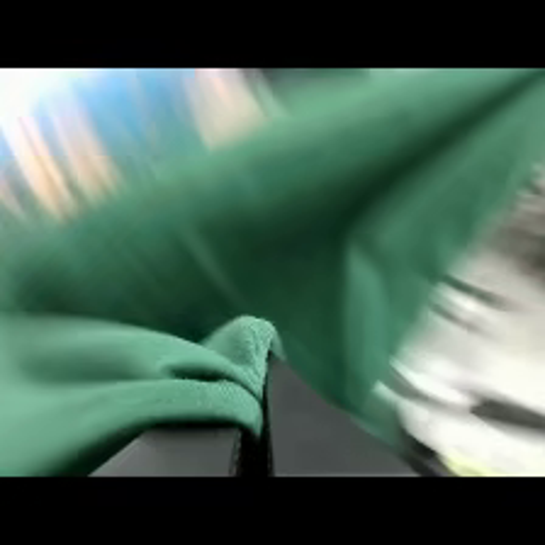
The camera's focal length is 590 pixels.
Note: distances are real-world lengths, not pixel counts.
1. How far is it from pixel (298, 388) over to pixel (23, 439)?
2.4 inches
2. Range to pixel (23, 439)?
4.5 inches
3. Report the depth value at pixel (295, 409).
5.0 inches
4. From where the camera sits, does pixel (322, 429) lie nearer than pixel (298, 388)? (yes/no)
yes
